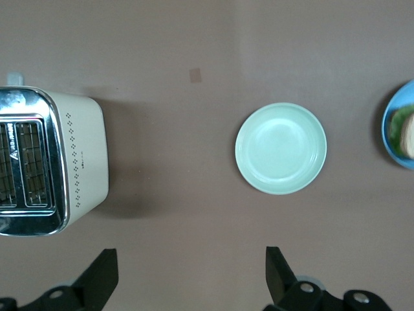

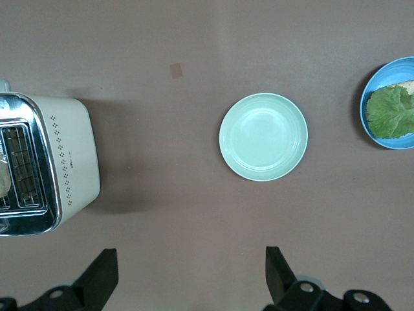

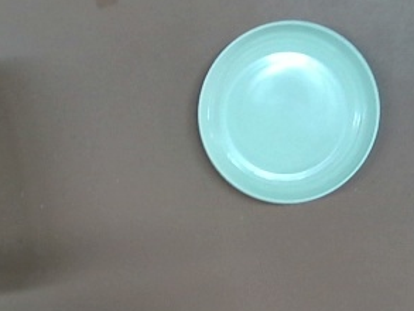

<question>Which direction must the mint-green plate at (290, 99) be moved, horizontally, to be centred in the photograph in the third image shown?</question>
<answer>left</answer>
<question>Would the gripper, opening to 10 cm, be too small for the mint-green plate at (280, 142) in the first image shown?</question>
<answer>yes</answer>
